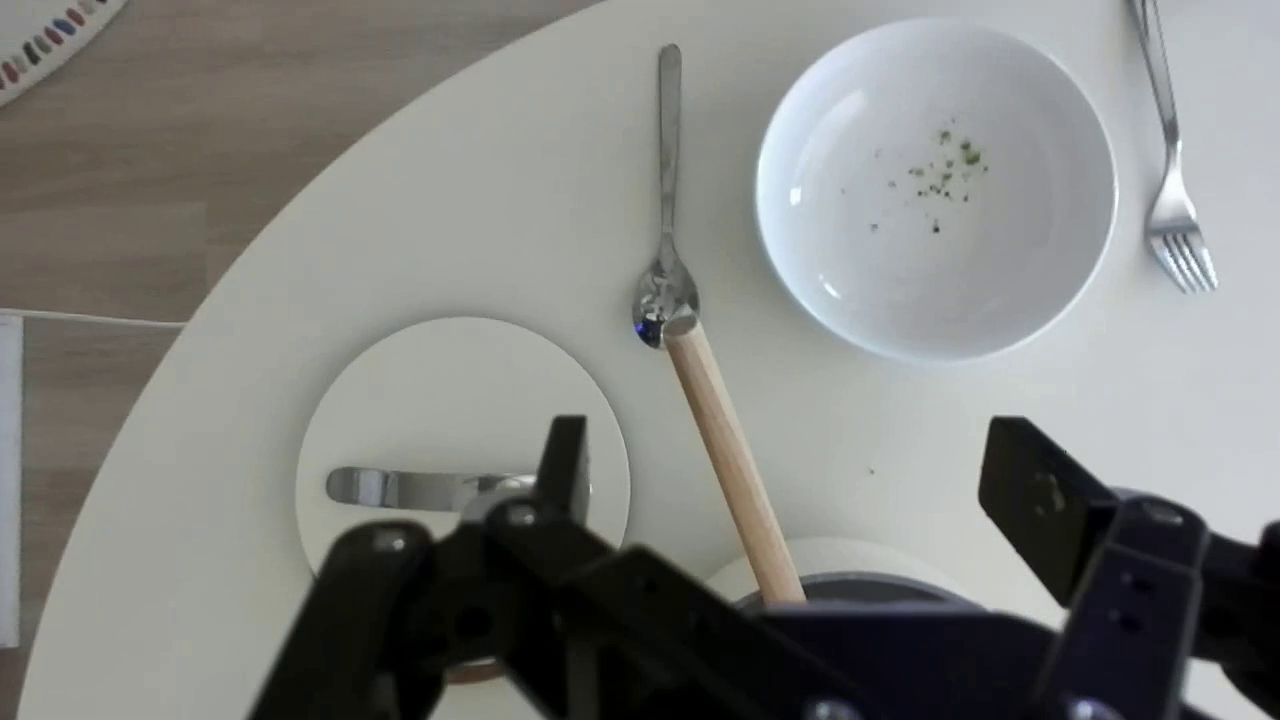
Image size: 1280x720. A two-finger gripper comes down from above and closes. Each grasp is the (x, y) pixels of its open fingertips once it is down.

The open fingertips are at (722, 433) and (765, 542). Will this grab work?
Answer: No

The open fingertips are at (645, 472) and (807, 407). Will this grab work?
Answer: Yes

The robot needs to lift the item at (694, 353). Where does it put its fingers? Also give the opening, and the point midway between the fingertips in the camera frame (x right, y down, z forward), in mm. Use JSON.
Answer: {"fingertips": [[680, 464], [776, 427]], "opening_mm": 34, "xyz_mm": [27, 28, 241]}

